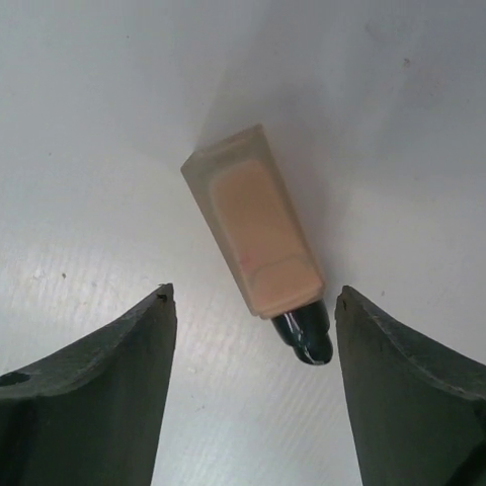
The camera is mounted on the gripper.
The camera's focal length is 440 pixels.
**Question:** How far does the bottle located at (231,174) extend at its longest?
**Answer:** Roughly 99 millimetres.

